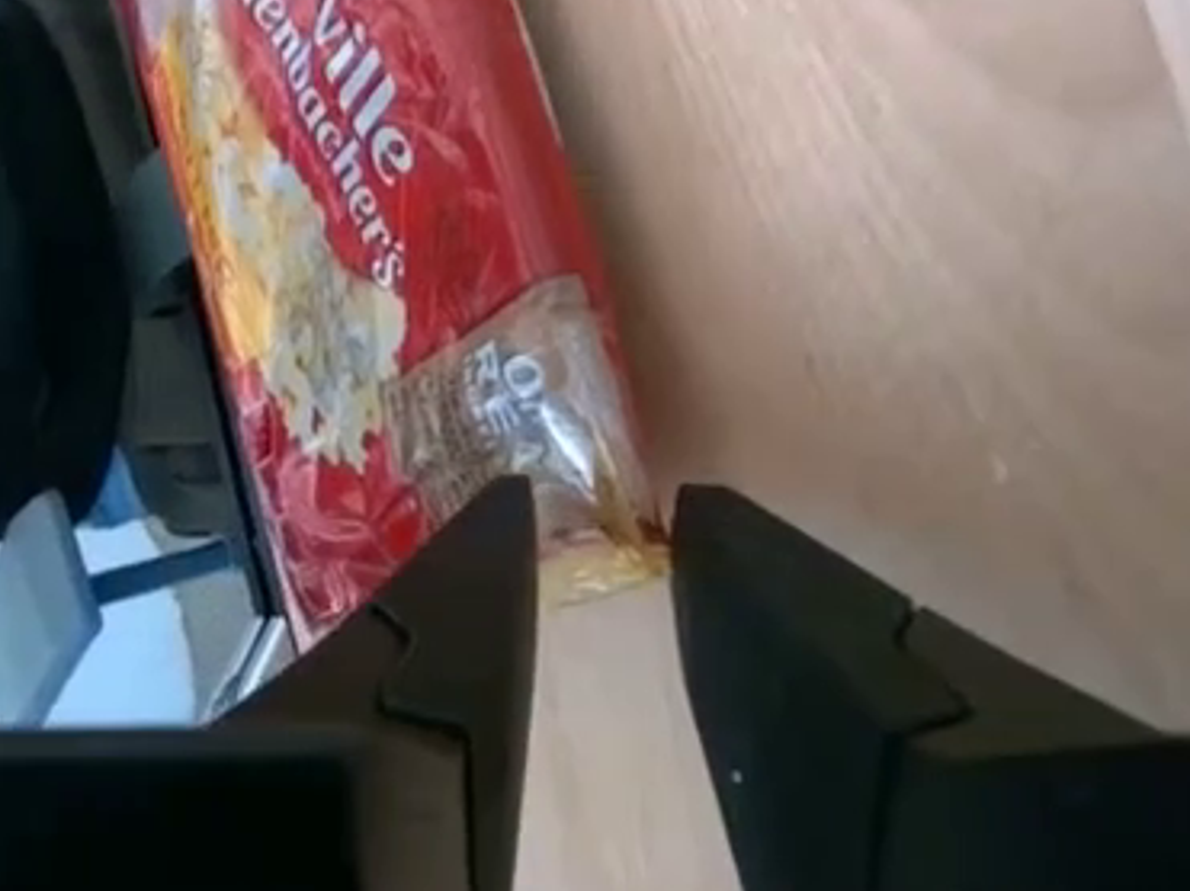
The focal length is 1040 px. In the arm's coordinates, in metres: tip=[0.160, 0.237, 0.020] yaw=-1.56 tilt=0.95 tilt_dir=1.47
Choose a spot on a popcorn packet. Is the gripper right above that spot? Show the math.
Popcorn packet: pixel (322, 174)
Where the gripper would land: (609, 509)
Error right in the picture ≈ -0.056 m
Error up in the picture ≈ 0.031 m
Picture right, in the arm's axes = (cos(yaw), sin(yaw)) = (cos(-1.56), sin(-1.56)) = (0.011, -1.000)
Picture up, in the arm's axes = (-sin(yaw), cos(yaw)) = (1.000, 0.011)
Move = error right · picture right + error up · picture up = -0.056 · (0.011, -1.000) + 0.031 · (1.000, 0.011) = (0.030, 0.056) m
Goal = tip + move = (0.160, 0.237) + (0.030, 0.056) = (0.190, 0.293) m
Length of the move = √(0.030² + 0.056²) = 0.064 m
Lined up (within 0.02 m)? 0.064 ≥ 0.02, so no
